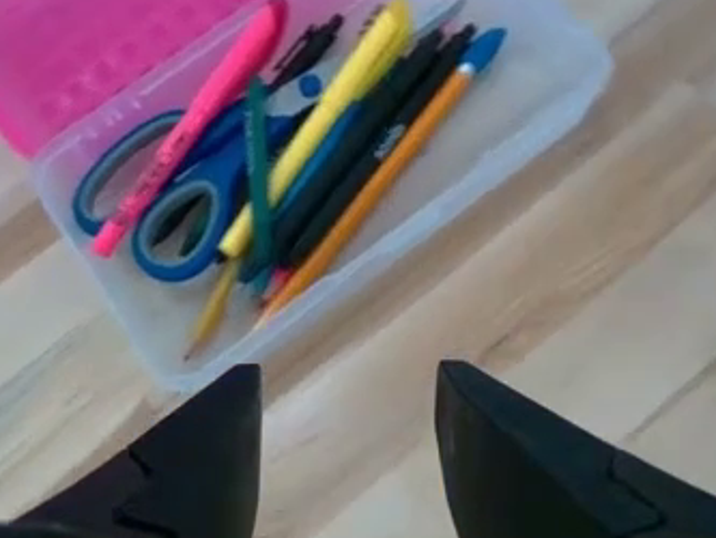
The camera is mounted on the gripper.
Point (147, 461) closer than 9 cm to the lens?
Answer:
Yes.
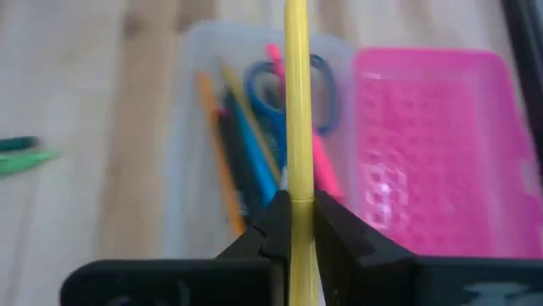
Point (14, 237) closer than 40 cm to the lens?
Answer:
Yes.
